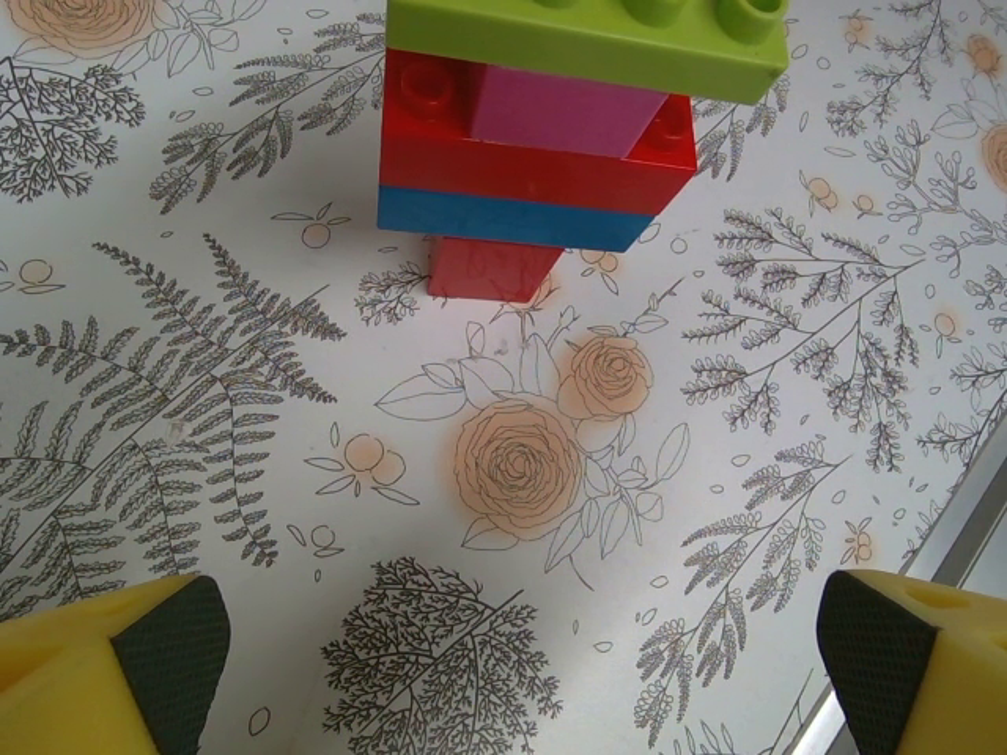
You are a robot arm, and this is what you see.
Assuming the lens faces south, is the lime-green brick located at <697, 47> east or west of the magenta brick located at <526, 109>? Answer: west
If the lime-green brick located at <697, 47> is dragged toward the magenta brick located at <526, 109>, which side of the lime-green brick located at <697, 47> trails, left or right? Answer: right
